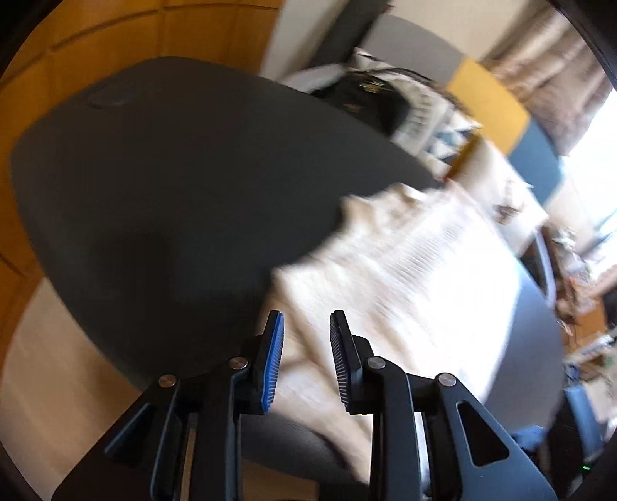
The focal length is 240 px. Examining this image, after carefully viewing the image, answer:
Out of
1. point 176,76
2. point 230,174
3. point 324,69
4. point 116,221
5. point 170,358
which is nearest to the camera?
point 170,358

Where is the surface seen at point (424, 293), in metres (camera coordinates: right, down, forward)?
(0.110, 0.033, 0.195)

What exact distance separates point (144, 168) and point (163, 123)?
0.102m

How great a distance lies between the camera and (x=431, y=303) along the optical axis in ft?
0.622

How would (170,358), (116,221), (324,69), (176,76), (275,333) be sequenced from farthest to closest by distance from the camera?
(324,69), (176,76), (116,221), (170,358), (275,333)

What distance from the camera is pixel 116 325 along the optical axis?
14.1cm

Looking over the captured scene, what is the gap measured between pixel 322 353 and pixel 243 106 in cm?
38.3

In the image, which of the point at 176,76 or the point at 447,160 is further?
the point at 447,160

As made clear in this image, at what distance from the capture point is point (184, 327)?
0.160 meters

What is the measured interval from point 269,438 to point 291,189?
24.5 cm

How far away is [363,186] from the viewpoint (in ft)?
1.012

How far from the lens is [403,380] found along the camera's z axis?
65 millimetres

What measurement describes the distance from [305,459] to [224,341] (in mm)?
114

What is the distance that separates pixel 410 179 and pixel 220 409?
41.8 cm

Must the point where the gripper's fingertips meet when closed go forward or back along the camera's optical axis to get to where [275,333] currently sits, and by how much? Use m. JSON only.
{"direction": "back", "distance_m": 0.032}

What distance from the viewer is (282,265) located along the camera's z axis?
213mm

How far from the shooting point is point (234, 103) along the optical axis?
0.327m

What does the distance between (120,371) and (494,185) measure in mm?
1066

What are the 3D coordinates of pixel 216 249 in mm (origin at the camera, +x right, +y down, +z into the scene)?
(-77, -7, 200)

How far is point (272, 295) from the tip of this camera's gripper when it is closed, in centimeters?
6.6

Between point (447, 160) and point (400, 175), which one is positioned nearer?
point (400, 175)

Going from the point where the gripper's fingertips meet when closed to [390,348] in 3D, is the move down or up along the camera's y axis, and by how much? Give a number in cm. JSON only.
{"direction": "down", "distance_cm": 3.3}

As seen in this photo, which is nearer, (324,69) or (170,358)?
(170,358)

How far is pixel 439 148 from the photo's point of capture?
0.663 metres

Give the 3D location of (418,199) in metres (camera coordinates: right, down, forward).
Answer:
(0.160, -0.081, 0.298)

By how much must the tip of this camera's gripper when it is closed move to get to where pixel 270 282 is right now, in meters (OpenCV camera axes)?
(-0.029, -0.014, 0.071)

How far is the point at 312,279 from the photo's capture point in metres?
0.189
